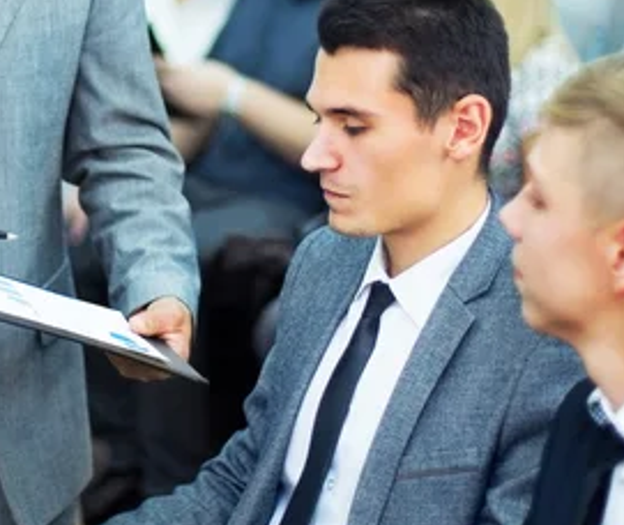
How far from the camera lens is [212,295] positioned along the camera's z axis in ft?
12.5

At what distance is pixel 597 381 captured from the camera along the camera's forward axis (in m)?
1.53

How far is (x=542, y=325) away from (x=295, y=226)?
7.48 ft

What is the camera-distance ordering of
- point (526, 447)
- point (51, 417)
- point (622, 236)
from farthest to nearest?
1. point (51, 417)
2. point (526, 447)
3. point (622, 236)

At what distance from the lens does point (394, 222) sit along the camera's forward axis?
1887 mm

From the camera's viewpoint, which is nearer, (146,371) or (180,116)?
(146,371)

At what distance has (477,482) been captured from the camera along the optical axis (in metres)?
1.79

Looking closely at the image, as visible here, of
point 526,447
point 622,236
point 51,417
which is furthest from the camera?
point 51,417

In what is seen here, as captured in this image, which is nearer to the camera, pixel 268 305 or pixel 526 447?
pixel 526 447

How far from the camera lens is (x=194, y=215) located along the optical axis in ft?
12.8

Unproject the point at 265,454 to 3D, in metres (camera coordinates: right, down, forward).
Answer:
(-0.05, 0.19, 1.93)

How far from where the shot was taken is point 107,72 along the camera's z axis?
2.07 m

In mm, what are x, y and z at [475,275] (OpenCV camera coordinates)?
(158, 12, 1850)

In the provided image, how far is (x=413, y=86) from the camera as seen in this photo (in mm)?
1892

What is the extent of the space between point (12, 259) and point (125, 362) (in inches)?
6.5

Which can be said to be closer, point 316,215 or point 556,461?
point 556,461

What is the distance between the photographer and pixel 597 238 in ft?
4.89

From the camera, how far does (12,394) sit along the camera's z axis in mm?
2046

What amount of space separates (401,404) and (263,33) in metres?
2.36

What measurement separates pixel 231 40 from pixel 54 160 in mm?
2146

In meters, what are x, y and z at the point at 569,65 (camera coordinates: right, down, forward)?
(0.58, -0.44, 4.27)

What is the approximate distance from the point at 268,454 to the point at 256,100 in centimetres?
198

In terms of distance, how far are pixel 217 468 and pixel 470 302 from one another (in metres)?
0.38
